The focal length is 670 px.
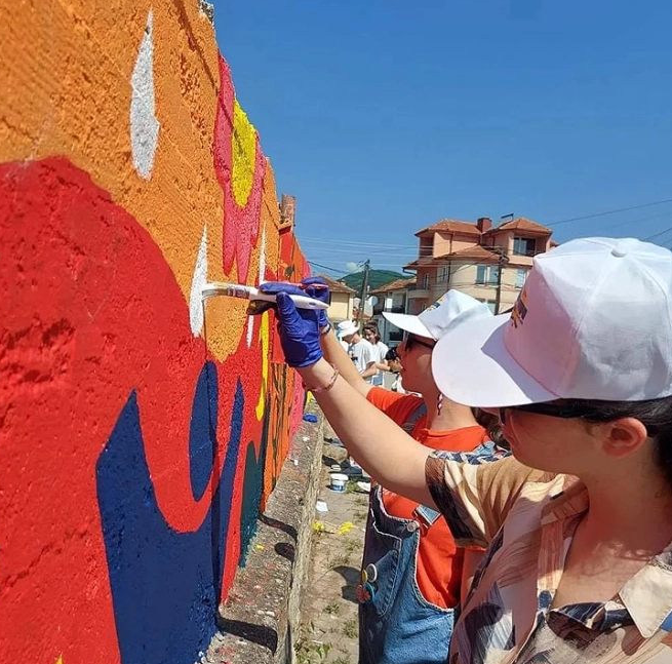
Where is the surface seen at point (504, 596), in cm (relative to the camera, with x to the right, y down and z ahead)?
(33, 53, 133)

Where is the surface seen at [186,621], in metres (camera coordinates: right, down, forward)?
(-0.47, 0.90, 2.07)

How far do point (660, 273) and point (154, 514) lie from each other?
1259 mm

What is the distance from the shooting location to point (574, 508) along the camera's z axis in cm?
135

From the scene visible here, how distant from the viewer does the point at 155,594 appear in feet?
5.56

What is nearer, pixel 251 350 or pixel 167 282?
pixel 167 282

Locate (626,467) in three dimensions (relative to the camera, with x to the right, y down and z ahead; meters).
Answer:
(0.52, 0.24, 1.20)

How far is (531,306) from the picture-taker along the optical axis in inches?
48.9

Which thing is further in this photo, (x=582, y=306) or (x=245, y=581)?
(x=245, y=581)

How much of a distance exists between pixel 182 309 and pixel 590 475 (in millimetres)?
1084

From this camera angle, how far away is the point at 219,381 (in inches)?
96.9

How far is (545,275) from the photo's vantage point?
1209 mm

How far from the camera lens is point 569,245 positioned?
4.15 ft

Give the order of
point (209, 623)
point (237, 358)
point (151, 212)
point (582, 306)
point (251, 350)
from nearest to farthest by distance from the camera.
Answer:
1. point (582, 306)
2. point (151, 212)
3. point (209, 623)
4. point (237, 358)
5. point (251, 350)

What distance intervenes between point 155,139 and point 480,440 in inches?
55.4

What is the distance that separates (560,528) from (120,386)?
3.00 feet

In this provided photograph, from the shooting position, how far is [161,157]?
1.48 meters

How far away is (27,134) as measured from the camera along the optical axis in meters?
0.86

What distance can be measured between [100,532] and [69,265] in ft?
1.76

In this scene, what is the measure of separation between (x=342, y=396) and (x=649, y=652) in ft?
3.15

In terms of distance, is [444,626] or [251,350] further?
[251,350]

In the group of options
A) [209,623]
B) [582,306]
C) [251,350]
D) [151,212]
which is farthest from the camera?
[251,350]

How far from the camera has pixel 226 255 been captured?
2.46m
